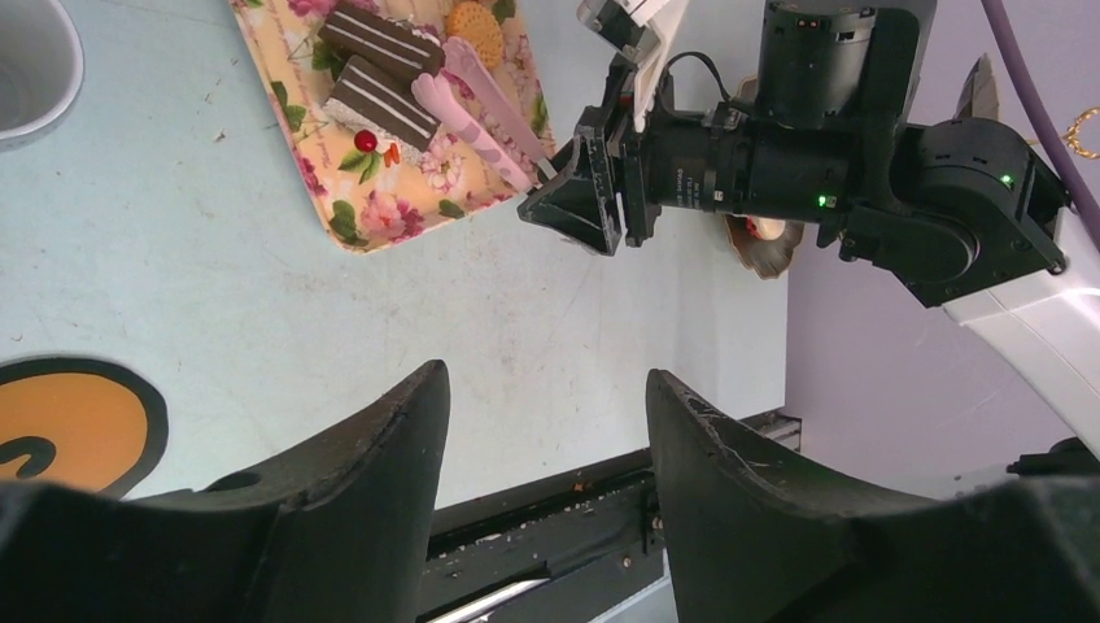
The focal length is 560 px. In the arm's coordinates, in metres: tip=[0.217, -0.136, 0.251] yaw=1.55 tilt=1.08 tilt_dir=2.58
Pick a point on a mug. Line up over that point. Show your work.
Mug: pixel (39, 42)
Going straight down, the gripper lands at: (259, 338)
Error right in the picture ≈ -0.095 m
Error up in the picture ≈ 0.120 m
Picture right, in the arm's axes = (cos(yaw), sin(yaw)) = (cos(1.55), sin(1.55)) = (0.021, 1.000)
Picture up, in the arm's axes = (-sin(yaw), cos(yaw)) = (-1.000, 0.021)
Move = error right × picture right + error up × picture up = -0.095 × (0.021, 1.000) + 0.120 × (-1.000, 0.021) = (-0.122, -0.092) m
New position = tip + move = (0.217, -0.136) + (-0.122, -0.092) = (0.095, -0.228) m
Distance to move = √((-0.122)² + (-0.092)²) = 0.153 m
Lined up to begin with (within 0.02 m)? 0.153 ≥ 0.02, so no
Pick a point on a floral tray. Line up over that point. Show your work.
Floral tray: pixel (383, 200)
Going straight down, the gripper lands at: (259, 338)
Error right in the picture ≈ 0.078 m
Error up in the picture ≈ 0.090 m
Picture right, in the arm's axes = (cos(yaw), sin(yaw)) = (cos(1.55), sin(1.55)) = (0.021, 1.000)
Picture up, in the arm's axes = (-sin(yaw), cos(yaw)) = (-1.000, 0.021)
Move = error right × picture right + error up × picture up = 0.078 × (0.021, 1.000) + 0.090 × (-1.000, 0.021) = (-0.088, 0.080) m
New position = tip + move = (0.217, -0.136) + (-0.088, 0.080) = (0.129, -0.056) m
Distance to move = √((-0.088)² + 0.080²) = 0.119 m
Lined up to begin with (within 0.02 m)? 0.119 ≥ 0.02, so no
